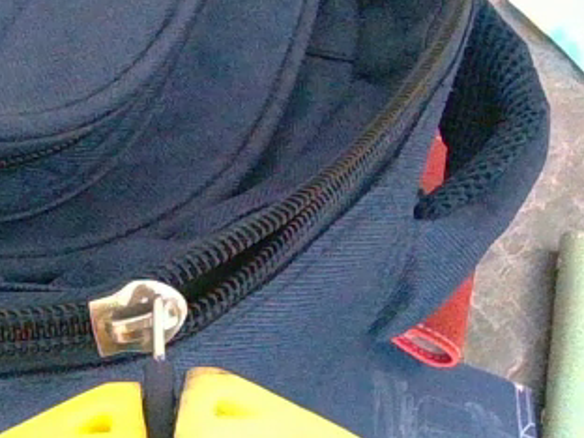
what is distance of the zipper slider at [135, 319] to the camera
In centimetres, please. About 9.7 cm.
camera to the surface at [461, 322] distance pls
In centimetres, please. Maybe 27.8 cm.
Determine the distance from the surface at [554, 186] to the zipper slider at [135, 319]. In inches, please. The distance is about 12.8 in.
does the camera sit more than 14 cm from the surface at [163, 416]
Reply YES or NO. NO
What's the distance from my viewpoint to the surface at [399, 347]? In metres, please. 0.276 m.
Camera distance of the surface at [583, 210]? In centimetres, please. Close to 39.0 cm.
